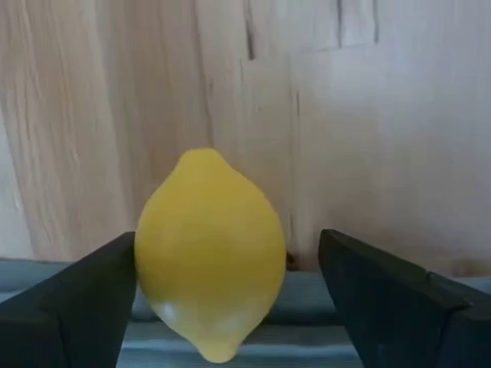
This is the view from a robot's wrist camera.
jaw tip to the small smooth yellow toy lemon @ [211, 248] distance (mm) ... 24
